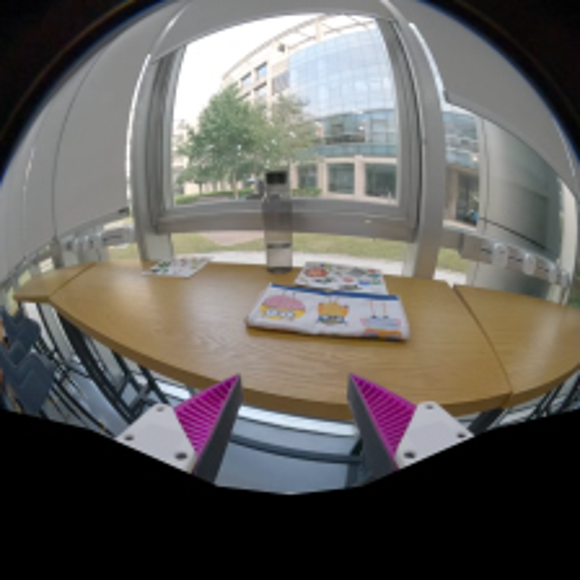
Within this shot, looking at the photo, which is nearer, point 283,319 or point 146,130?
point 283,319

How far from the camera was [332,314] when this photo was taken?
373mm

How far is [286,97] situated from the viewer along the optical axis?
50.1 cm

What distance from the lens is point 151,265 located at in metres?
0.663

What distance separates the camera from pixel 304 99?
49.6cm

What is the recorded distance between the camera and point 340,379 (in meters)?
0.268

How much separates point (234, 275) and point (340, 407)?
0.419 meters

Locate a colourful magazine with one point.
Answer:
(330, 314)

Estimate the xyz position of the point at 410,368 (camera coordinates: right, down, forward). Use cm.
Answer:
(16.6, 11.1, 26.9)

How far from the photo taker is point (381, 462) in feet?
0.221

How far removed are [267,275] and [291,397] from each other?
0.351 m

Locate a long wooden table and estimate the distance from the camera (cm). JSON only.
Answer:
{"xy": [182, 317], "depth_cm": 39.7}

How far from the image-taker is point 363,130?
510 mm

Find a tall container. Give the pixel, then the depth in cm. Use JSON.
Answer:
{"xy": [278, 226], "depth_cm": 50.9}

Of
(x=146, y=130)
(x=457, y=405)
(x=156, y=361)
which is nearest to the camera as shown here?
(x=457, y=405)

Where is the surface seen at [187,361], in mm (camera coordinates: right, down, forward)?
(-150, 105, 296)

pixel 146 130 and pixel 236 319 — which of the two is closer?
pixel 236 319

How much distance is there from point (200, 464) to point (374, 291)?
0.448 meters

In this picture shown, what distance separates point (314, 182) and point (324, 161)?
0.236 feet

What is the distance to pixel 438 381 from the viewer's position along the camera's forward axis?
9.39 inches
